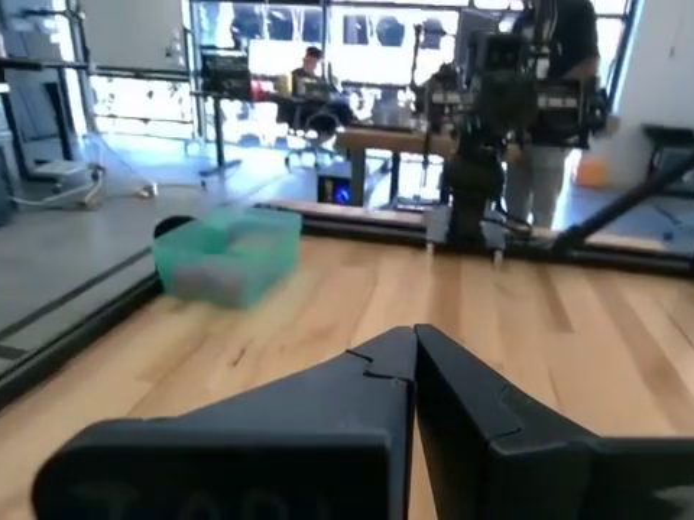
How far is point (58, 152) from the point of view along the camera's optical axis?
436.4 centimetres

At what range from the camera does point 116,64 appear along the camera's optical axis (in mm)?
4507

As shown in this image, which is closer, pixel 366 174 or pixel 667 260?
pixel 667 260

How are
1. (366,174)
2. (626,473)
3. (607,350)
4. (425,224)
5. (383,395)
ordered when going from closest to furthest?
(626,473) < (383,395) < (607,350) < (425,224) < (366,174)

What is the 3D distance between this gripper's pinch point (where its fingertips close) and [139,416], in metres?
0.344

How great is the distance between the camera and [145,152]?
4.876m

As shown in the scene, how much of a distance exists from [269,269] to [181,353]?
16.3 centimetres

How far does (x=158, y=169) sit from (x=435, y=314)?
176.27 inches

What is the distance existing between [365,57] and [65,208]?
265.7cm

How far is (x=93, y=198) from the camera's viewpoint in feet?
12.504

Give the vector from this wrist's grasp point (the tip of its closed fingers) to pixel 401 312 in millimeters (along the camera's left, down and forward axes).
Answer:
(-50, 43, 447)

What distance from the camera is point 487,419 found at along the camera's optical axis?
0.062 metres

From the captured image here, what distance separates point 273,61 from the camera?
4.076 m

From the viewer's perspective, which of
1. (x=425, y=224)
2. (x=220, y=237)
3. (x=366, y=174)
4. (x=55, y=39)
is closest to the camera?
(x=220, y=237)

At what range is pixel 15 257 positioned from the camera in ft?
9.298

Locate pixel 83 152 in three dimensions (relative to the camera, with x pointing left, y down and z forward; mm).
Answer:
(2565, -1048, 4656)

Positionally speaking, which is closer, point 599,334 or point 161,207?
point 599,334

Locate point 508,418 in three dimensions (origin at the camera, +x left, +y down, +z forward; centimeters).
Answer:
(-2.2, 2.1, 6.2)

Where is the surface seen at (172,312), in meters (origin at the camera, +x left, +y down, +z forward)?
(0.196, 0.060, 0.537)

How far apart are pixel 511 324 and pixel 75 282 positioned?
2597mm

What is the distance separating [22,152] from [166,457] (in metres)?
4.763

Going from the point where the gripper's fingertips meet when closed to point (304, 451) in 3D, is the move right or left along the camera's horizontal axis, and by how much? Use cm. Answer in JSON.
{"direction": "left", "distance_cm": 1.8}

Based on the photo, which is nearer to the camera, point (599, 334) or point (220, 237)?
point (599, 334)

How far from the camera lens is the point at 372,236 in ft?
2.554

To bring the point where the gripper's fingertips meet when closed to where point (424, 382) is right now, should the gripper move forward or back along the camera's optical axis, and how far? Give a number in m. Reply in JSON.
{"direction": "back", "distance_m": 0.021}

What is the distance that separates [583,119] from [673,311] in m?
0.277

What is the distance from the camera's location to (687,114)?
368.6 centimetres
